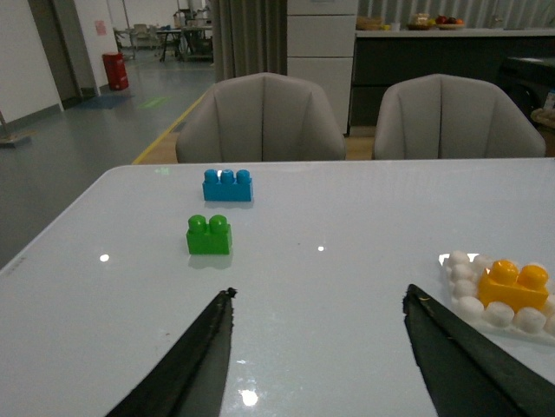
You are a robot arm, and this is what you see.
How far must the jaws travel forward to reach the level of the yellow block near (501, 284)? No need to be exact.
About 24 centimeters
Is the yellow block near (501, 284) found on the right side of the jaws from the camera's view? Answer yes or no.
Yes
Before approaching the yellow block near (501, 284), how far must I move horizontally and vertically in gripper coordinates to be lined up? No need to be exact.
26 centimeters right, 21 centimeters down
